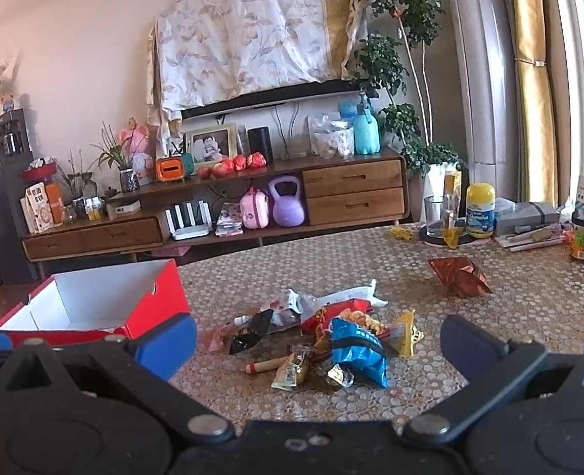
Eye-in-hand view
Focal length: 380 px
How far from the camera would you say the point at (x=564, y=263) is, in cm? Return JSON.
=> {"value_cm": 55.0}
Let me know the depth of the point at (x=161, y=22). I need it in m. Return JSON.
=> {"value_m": 1.870}
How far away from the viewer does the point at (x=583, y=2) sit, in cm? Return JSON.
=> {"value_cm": 108.7}
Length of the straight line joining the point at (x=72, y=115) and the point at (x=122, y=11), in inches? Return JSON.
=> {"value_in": 30.6}
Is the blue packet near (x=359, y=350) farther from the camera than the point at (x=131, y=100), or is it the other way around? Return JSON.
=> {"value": "point at (x=131, y=100)"}
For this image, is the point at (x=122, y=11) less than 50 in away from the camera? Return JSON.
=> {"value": false}
